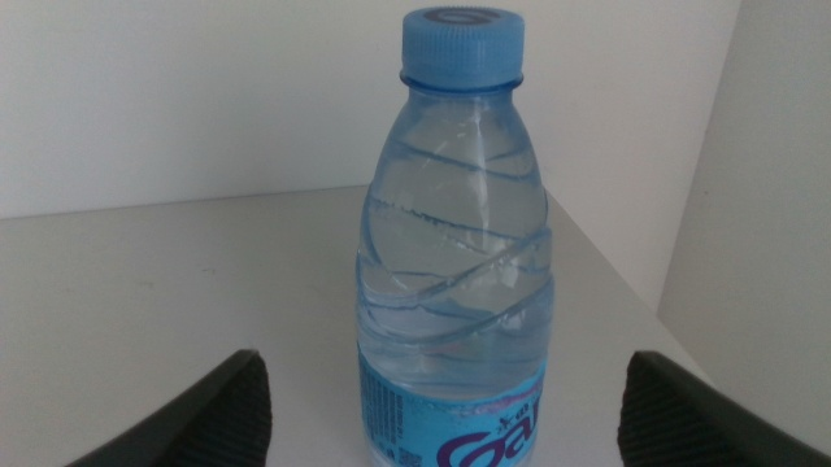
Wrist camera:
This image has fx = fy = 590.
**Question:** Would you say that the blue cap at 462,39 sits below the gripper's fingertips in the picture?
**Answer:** no

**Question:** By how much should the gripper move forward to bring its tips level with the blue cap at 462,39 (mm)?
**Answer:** 63 mm

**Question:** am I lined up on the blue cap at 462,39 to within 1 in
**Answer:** no

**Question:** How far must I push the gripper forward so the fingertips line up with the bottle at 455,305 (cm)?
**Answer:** 5.6 cm

